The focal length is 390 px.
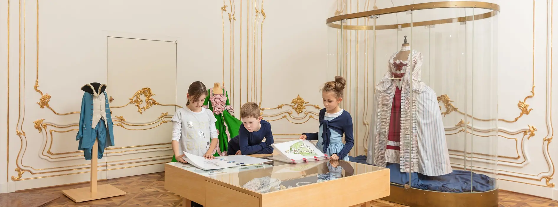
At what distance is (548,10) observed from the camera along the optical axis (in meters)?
3.98

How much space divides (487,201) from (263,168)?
232 centimetres

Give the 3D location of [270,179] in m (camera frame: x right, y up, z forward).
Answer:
(-0.04, -0.36, 1.87)

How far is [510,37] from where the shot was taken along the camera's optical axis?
4.22 metres

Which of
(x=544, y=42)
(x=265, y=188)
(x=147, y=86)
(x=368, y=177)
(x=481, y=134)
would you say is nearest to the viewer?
(x=265, y=188)

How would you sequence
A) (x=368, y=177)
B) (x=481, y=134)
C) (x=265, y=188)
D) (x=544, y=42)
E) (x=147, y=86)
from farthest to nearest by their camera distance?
(x=147, y=86) > (x=544, y=42) > (x=481, y=134) > (x=368, y=177) > (x=265, y=188)

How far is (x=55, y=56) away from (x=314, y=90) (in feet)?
10.8

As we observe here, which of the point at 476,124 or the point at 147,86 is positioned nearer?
the point at 476,124

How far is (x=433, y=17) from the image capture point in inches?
136

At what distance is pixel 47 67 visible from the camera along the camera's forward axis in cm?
420

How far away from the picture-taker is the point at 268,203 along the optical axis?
5.24 ft

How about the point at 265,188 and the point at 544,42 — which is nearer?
the point at 265,188

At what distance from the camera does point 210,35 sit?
5.31m

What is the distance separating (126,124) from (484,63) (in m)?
3.91

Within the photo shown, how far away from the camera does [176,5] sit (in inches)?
200

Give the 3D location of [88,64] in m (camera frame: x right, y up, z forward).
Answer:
(-2.15, 0.43, 4.45)

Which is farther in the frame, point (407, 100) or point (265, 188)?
point (407, 100)

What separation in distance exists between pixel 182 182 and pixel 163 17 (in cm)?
333

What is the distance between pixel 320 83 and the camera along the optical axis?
5.75 m

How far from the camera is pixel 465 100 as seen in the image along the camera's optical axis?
342cm

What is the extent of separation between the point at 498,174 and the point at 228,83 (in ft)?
11.4

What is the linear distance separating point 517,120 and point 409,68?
1604mm

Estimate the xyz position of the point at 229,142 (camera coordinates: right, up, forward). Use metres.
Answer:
(-0.41, -0.32, 3.28)
